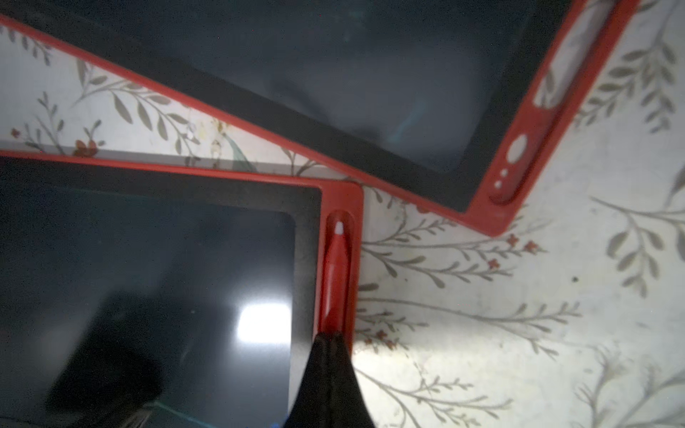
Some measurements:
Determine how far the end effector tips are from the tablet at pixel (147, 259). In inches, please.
3.2 in

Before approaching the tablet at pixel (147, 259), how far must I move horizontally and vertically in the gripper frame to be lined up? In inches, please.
left 3.0 in / up 1.1 in

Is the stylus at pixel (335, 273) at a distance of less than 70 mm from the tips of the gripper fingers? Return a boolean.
true

